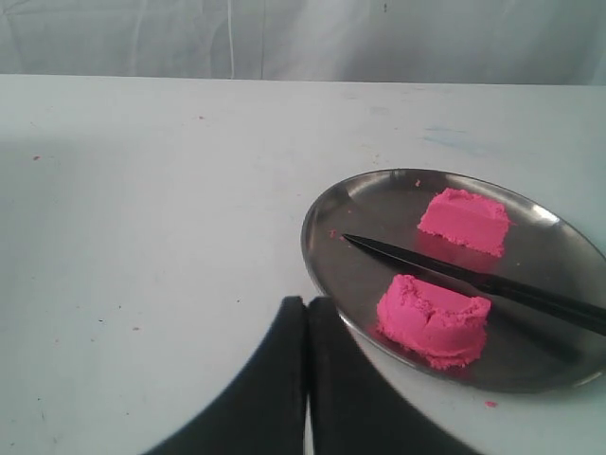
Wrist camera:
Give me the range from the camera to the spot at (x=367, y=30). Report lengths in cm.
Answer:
Approx. 76.6cm
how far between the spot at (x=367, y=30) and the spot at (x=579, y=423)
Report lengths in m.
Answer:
Approx. 0.643m
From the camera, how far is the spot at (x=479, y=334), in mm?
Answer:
Approx. 305mm
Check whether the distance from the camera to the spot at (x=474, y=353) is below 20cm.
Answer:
No
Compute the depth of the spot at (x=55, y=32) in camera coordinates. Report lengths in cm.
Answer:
Approx. 69.5cm
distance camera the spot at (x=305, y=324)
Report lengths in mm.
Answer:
Approx. 98mm
